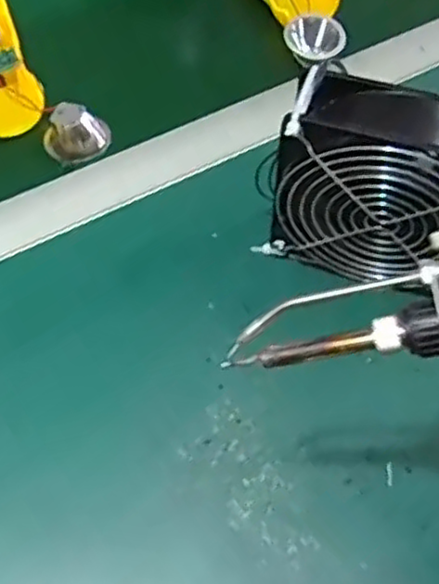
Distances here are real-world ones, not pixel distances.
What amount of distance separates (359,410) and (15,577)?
185mm

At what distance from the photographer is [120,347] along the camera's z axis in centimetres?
41.3

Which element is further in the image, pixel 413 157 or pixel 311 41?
pixel 311 41

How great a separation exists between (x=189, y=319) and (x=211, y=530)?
0.115 meters

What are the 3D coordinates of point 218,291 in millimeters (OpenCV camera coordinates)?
(0, -1, 432)

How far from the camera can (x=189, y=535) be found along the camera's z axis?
365 millimetres

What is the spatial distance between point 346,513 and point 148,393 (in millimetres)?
118

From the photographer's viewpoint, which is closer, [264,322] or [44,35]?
[264,322]

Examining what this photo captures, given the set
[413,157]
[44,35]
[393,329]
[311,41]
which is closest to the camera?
[393,329]

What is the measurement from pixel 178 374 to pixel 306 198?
119mm

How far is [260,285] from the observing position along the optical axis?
1.434ft

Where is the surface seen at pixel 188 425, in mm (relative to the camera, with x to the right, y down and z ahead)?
(-16, 69, 392)

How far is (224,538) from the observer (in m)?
0.364

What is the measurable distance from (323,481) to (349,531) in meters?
0.026

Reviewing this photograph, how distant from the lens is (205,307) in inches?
16.81

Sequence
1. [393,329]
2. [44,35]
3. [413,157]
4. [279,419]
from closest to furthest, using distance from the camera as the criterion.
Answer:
[393,329] → [413,157] → [279,419] → [44,35]

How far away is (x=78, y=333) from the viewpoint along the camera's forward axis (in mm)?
416

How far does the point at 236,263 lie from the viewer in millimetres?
444

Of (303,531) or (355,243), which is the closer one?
(303,531)

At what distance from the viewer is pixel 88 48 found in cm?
122.1

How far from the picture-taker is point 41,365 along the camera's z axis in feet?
1.339

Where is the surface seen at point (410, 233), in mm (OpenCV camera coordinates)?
(101, -31, 379)

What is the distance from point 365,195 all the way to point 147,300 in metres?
0.142
